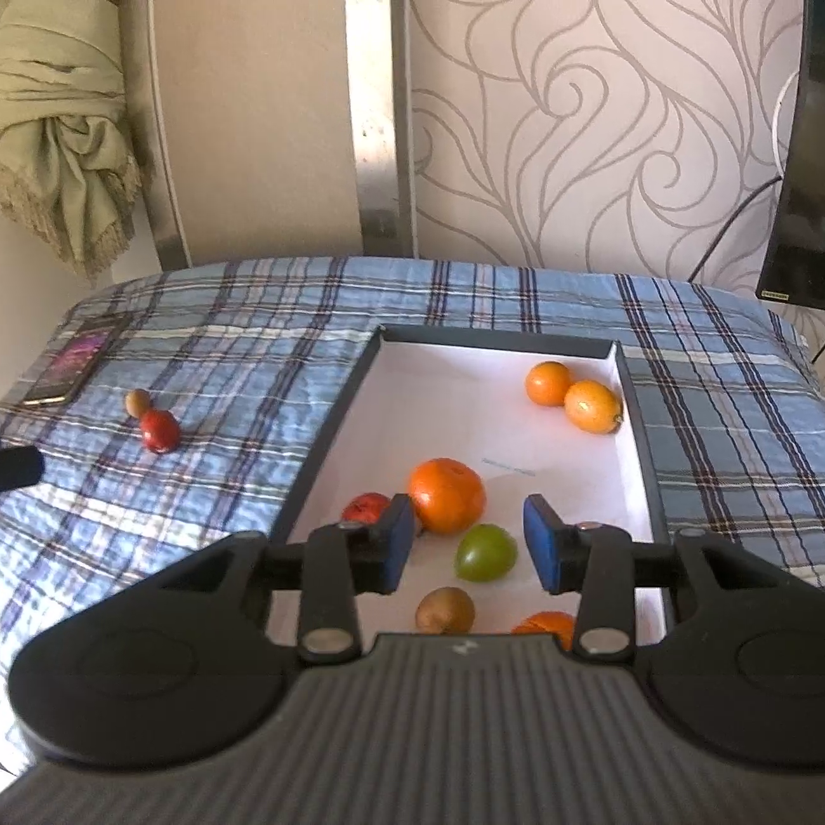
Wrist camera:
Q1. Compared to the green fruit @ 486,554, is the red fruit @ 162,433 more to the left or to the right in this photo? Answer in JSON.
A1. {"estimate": "left"}

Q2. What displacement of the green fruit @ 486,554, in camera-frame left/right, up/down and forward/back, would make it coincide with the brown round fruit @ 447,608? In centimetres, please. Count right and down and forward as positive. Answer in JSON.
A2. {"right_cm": -1.7, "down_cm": 1.7, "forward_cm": -2.1}

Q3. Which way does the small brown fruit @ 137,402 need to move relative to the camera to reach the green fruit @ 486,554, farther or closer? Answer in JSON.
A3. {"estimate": "closer"}

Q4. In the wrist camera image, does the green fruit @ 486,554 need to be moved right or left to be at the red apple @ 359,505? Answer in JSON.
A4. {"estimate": "left"}

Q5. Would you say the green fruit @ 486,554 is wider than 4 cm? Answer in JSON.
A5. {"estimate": false}

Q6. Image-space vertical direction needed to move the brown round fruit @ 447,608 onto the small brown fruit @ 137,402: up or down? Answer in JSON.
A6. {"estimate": "up"}

